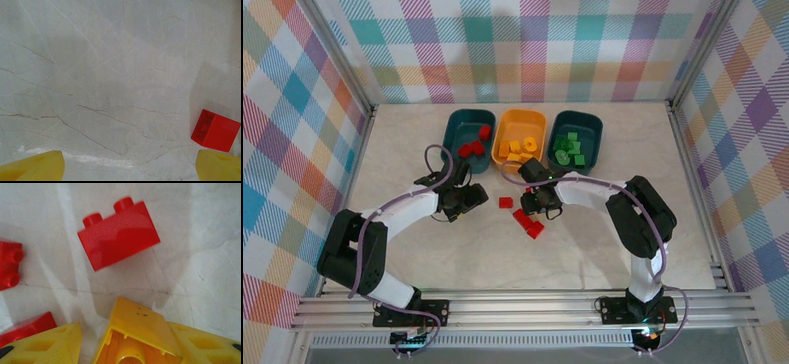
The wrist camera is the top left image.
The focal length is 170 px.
How far forward of the tool tip is the boxy red brick at 214,130, along the tool axis? A rough figure will do. Reply in plain English.
Answer:
Approx. 52 millimetres.
Are you pointing at the boxy red brick at 214,130 closely enough that the miss is under 33 millimetres?
Answer:
no
